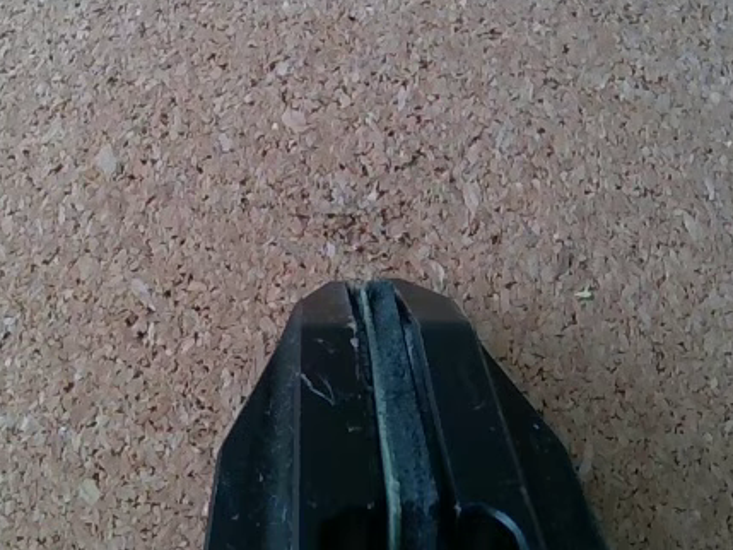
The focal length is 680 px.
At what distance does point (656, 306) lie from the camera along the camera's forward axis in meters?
0.11

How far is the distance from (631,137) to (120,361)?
92mm

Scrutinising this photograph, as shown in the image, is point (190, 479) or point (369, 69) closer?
point (190, 479)

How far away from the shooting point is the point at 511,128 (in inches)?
4.59

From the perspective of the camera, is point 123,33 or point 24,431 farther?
point 123,33

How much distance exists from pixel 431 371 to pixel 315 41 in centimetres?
7.4

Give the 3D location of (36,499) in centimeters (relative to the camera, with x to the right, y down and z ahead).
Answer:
(-4.8, 3.3, 9.5)

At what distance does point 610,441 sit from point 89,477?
0.08 metres

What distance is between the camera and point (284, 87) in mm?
117

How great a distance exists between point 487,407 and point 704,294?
0.197 feet

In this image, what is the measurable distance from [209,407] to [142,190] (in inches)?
1.50

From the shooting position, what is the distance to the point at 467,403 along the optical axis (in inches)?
2.65

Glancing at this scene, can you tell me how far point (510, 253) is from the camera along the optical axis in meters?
0.11

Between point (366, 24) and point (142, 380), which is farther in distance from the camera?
point (366, 24)

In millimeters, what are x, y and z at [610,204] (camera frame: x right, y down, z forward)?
(40, -12, 114)

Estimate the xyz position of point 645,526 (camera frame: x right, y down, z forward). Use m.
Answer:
(0.039, 0.036, 0.100)

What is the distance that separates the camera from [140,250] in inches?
4.21

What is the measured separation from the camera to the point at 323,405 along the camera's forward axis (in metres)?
0.07

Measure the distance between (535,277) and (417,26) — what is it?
0.164ft

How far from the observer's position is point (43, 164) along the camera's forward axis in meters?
0.11

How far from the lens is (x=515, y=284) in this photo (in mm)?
109
